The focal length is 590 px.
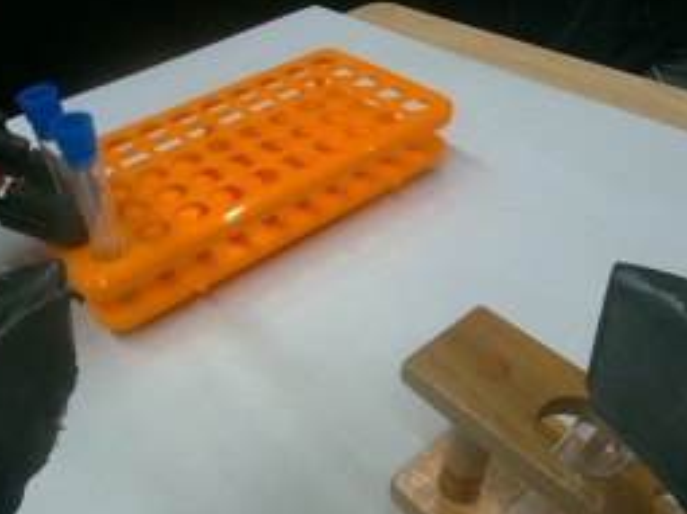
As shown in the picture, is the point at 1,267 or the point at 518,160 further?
the point at 518,160

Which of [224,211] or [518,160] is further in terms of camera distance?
[518,160]

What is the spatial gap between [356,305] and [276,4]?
4.143 feet

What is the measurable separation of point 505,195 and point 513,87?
14.4 cm

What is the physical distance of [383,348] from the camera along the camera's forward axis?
28.4cm

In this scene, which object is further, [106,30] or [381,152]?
[106,30]

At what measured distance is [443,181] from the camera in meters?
0.382

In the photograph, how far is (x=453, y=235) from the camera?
0.344 m

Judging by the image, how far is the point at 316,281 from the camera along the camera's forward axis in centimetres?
31.9

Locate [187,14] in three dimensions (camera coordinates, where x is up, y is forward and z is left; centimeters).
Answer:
(50.9, 119.5, 32.8)

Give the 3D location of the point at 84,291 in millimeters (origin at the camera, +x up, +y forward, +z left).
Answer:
(-16, 255, 118)

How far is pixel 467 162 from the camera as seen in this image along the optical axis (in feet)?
1.309

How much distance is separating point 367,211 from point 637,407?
0.281 m

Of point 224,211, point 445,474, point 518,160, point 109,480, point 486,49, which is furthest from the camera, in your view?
point 486,49

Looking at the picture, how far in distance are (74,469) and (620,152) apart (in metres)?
0.371

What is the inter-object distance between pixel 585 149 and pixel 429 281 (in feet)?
0.547

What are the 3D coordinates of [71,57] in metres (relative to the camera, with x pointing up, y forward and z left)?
(0.366, 1.018, 0.497)

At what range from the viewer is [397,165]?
36.1 cm

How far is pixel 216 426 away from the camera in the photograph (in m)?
0.252

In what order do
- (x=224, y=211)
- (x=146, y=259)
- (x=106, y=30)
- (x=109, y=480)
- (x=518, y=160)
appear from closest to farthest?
(x=109, y=480) < (x=146, y=259) < (x=224, y=211) < (x=518, y=160) < (x=106, y=30)

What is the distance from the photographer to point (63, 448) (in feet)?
0.797

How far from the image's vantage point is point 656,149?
1.323ft

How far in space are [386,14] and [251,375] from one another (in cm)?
50.6
